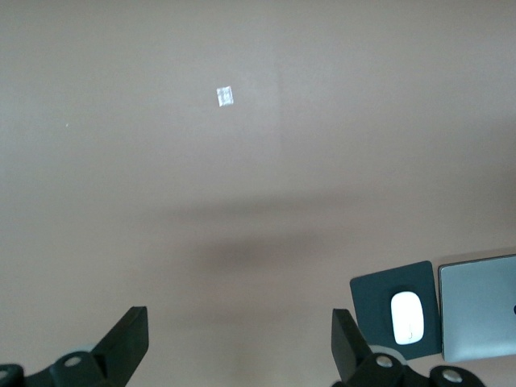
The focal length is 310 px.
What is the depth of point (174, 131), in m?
0.547
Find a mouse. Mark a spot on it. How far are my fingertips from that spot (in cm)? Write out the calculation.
Where the fingertips would meet: at (240, 315), depth ≈ 16.4 cm
Mouse: at (405, 302), depth ≈ 60.1 cm
Forward = object depth - fingertip depth = 60.1 - 16.4 = 43.7 cm
Right of the fingertips ≈ 29.2 cm
Down from the fingertips ≈ 14.2 cm
Straight-line distance = √(forward² + right² + down²) = √(43.7² + 29.2² + 14.2²) = 54.4 cm
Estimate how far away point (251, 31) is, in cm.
51.9
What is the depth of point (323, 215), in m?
0.580
